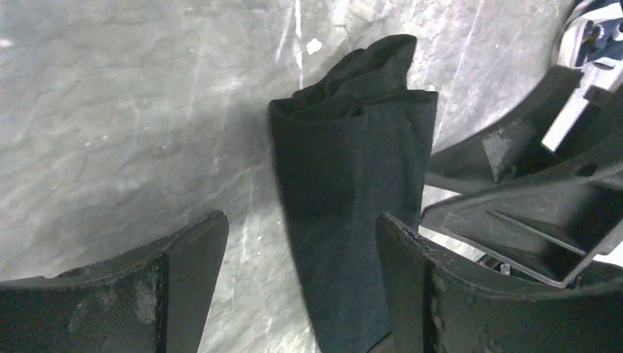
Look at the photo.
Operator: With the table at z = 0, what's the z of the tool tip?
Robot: 24 mm
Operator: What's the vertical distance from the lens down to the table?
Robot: 133 mm
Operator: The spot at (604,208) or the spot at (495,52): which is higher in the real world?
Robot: the spot at (604,208)
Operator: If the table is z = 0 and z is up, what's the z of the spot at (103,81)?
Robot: 0 mm
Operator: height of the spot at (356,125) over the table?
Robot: 27 mm
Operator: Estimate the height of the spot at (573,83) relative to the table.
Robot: 72 mm
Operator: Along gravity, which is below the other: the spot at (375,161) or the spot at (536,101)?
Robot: the spot at (375,161)
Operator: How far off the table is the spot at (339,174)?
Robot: 22 mm
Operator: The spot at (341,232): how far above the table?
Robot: 16 mm
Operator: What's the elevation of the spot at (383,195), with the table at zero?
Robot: 19 mm
